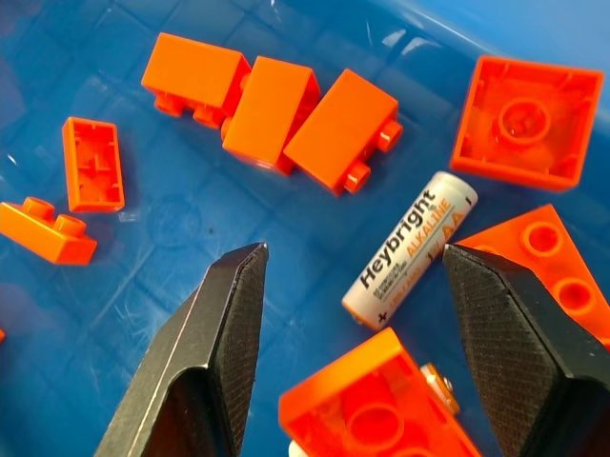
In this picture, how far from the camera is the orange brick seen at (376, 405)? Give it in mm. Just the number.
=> 94
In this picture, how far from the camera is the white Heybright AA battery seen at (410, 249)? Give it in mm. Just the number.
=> 117
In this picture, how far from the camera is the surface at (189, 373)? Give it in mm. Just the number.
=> 59
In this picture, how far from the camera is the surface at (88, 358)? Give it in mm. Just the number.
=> 154
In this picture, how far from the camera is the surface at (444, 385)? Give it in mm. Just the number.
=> 113
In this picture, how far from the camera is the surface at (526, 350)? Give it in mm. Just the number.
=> 65
